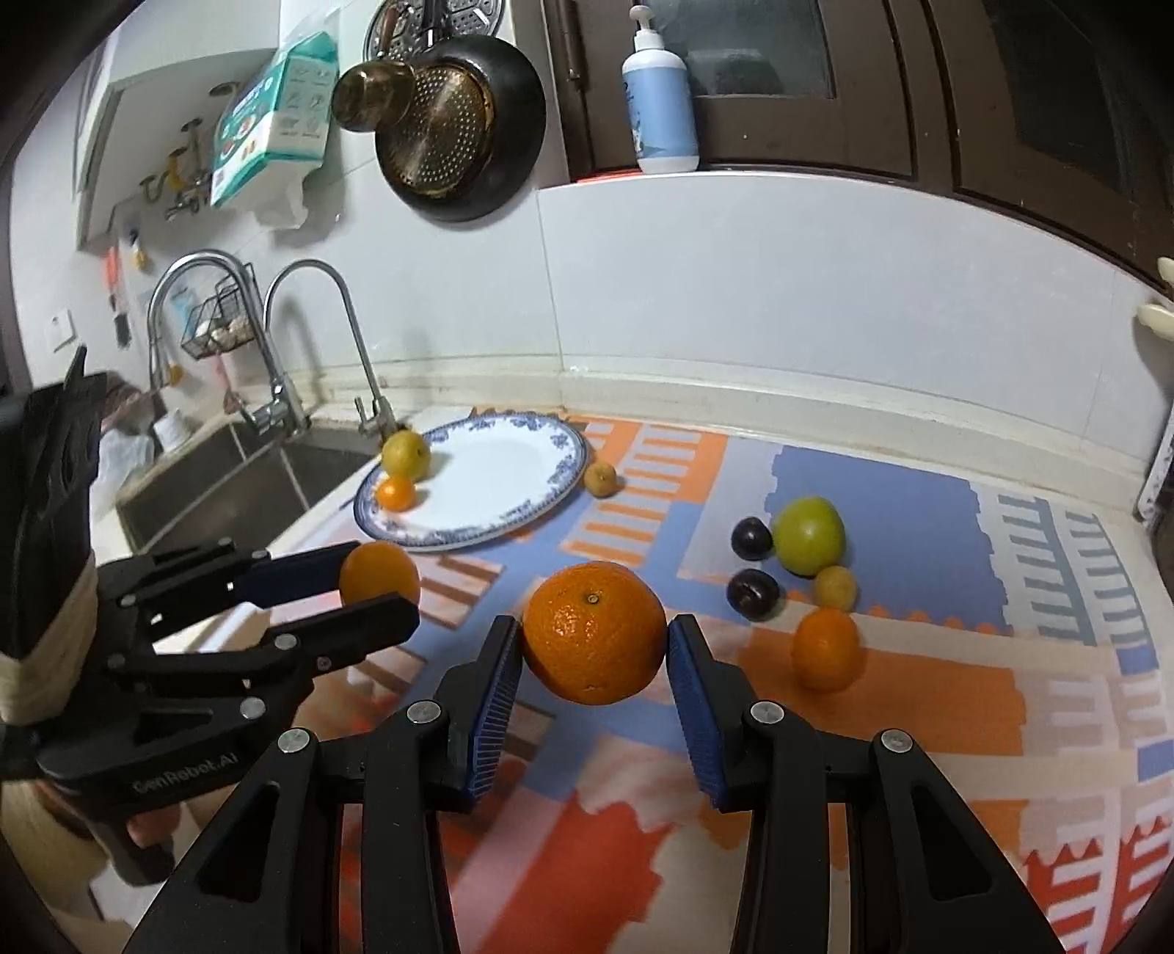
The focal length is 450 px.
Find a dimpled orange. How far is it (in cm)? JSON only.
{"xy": [592, 630], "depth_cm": 10.6}
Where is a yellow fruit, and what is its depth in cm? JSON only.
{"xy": [404, 454], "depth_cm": 38.7}
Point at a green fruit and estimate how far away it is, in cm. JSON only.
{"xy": [808, 533], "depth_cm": 24.3}
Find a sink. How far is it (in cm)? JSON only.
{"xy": [241, 485], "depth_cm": 53.0}
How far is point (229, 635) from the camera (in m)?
0.269
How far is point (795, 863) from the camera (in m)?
0.041
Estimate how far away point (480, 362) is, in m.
0.530
